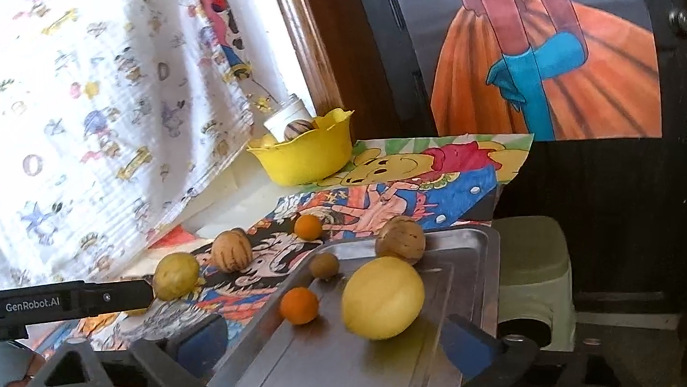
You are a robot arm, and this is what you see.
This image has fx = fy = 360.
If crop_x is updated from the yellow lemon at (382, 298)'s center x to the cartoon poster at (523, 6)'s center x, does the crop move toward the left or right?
right

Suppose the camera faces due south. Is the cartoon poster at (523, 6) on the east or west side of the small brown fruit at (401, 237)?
west

